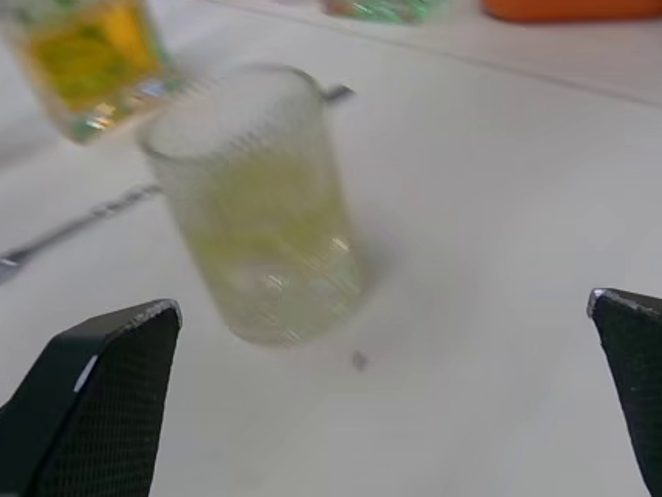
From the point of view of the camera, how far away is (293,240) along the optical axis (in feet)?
0.728

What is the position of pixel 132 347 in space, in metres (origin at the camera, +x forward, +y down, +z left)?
(0.079, 0.013, 0.026)

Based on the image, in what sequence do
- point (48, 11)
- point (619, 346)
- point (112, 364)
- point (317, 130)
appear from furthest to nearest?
1. point (48, 11)
2. point (317, 130)
3. point (619, 346)
4. point (112, 364)

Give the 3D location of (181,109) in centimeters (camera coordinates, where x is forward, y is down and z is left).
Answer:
(23.7, -5.4, 5.8)

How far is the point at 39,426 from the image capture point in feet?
0.198

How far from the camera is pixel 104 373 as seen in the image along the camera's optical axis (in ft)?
0.231

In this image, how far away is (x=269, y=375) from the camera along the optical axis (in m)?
0.246

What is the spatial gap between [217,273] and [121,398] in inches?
6.48

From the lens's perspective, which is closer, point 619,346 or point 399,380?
point 619,346

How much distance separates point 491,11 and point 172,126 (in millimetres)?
298

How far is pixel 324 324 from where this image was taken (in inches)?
9.95

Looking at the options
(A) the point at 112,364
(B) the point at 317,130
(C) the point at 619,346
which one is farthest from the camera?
(B) the point at 317,130

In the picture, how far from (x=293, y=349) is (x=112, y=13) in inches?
10.90

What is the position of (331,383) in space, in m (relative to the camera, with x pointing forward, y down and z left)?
(0.237, 0.053, 0.000)

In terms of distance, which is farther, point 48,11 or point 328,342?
point 48,11

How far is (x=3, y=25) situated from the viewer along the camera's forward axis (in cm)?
38.3

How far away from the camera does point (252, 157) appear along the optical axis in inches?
7.85

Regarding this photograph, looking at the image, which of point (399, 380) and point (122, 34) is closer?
point (399, 380)

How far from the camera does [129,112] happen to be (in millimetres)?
438

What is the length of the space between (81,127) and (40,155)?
0.035 meters

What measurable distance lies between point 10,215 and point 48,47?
110 millimetres

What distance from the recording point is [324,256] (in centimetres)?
23.5

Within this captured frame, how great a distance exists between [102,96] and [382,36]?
0.210 m
